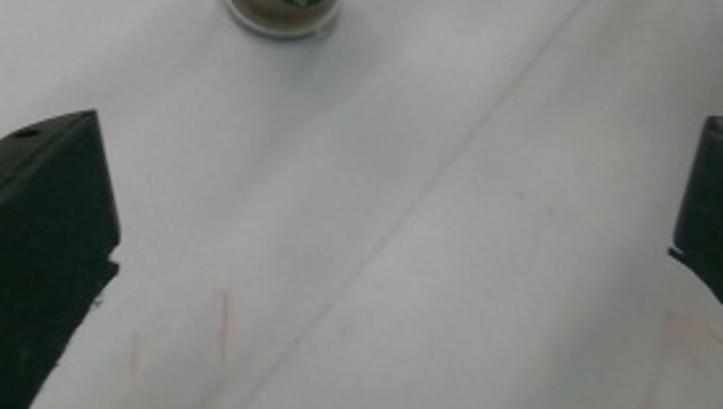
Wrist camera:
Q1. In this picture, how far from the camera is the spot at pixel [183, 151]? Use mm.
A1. It's about 173 millimetres away.

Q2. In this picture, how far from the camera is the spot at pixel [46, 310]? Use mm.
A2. It's about 70 millimetres away.

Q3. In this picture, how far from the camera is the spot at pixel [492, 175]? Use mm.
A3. It's about 192 millimetres away.

